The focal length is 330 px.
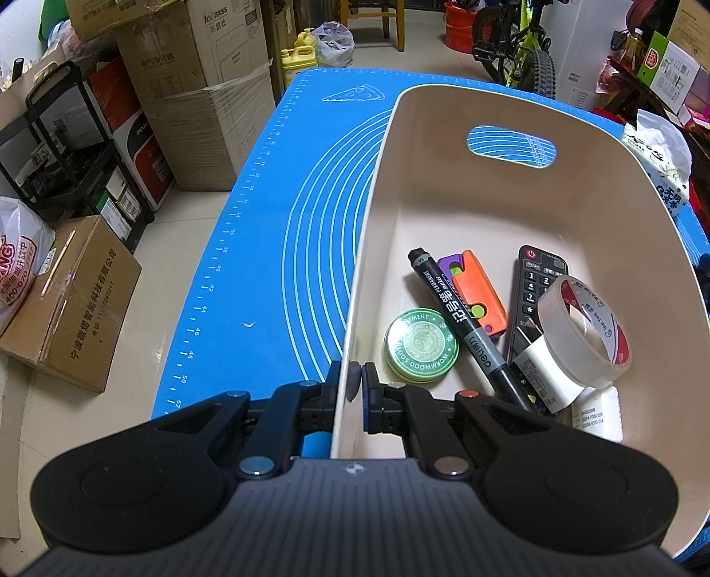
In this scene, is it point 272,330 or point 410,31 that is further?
point 410,31

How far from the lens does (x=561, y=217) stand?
10.51 inches

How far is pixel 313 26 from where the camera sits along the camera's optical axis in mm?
1439

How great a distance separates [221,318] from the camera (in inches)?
9.43

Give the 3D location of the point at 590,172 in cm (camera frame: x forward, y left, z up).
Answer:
(22.1, -20.2, 10.1)

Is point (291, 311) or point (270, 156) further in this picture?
point (270, 156)

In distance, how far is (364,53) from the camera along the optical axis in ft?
5.039

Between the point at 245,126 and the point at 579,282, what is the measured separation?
3.114 ft

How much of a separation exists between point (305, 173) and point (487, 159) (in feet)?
0.581

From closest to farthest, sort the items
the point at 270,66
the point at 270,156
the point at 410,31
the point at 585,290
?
the point at 585,290 → the point at 270,156 → the point at 270,66 → the point at 410,31

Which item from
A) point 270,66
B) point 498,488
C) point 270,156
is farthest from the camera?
point 270,66

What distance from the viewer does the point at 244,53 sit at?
2.389ft

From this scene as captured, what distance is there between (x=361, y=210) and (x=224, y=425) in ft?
0.821

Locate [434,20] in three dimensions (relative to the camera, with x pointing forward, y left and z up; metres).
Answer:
(1.993, -0.637, 2.211)

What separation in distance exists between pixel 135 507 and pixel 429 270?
215 mm

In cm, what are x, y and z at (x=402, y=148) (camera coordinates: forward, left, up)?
(21.9, -3.2, 10.0)

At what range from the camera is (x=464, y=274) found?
0.232 m

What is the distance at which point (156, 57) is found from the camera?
0.540 metres

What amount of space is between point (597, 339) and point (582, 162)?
5.87 inches

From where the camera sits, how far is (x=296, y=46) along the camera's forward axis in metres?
1.180

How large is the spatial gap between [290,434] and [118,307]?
0.889 meters

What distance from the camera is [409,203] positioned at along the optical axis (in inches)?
11.11
